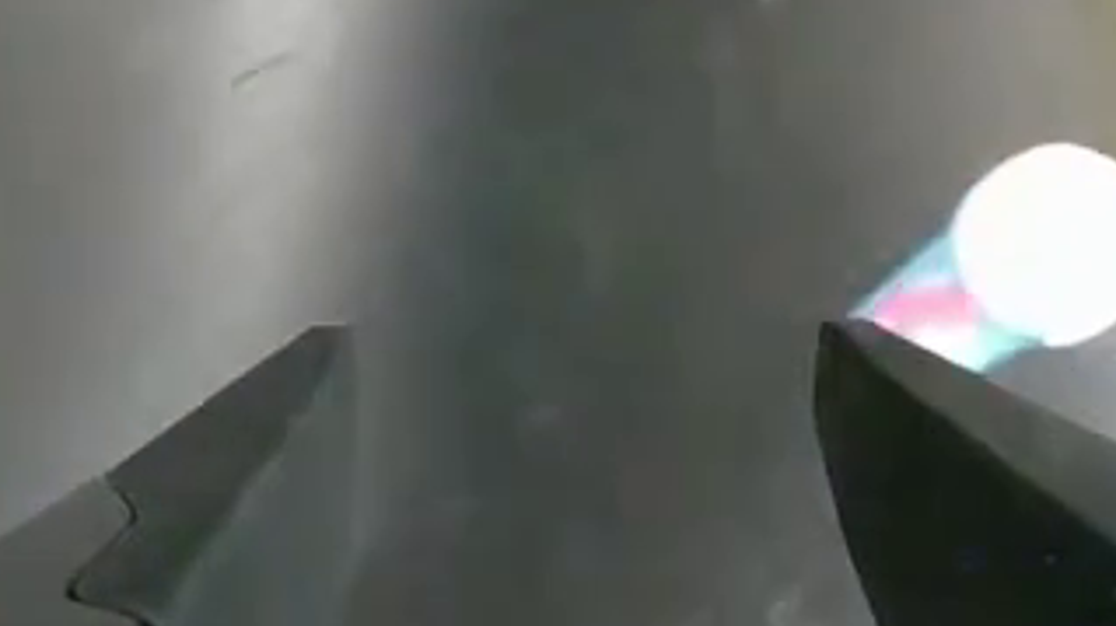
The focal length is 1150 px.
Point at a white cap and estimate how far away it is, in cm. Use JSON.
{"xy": [1058, 225], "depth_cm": 15.1}
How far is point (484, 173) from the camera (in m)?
0.206
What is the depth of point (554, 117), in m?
0.213
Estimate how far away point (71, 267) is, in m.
0.188
